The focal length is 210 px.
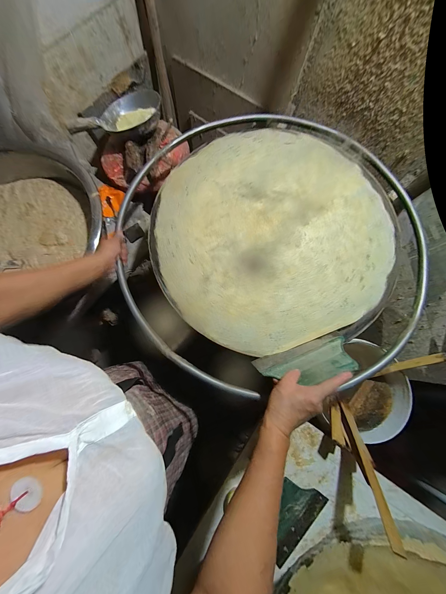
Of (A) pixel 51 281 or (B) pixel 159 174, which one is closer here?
(A) pixel 51 281

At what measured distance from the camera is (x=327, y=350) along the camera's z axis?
42.4 cm

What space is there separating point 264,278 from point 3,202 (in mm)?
936

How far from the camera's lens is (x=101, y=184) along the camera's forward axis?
0.81 meters

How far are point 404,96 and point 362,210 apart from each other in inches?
13.99

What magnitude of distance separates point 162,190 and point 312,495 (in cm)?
92.1

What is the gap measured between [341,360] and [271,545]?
10.90 inches

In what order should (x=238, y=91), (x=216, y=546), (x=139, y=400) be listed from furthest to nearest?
(x=238, y=91)
(x=139, y=400)
(x=216, y=546)

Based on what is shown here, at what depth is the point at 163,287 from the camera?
50.3 centimetres

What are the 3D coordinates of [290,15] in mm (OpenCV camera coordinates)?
(200, -837, 615)

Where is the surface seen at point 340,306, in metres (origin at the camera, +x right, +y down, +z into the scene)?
(0.280, 0.023, 0.494)

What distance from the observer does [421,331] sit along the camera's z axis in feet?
2.27

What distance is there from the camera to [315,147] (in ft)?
1.94

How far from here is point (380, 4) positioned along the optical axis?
48.7 cm

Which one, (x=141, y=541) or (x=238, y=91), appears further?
(x=238, y=91)

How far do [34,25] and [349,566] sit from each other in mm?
1659

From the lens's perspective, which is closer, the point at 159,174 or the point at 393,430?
the point at 393,430

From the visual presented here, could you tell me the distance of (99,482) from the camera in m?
0.19

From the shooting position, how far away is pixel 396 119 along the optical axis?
0.62 metres

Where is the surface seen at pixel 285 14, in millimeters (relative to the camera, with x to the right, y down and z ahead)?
(185, -843, 615)

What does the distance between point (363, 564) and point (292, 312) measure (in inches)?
22.99

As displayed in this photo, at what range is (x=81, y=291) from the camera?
2.290ft

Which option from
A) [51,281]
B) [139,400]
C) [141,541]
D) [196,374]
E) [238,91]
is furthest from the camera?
[238,91]
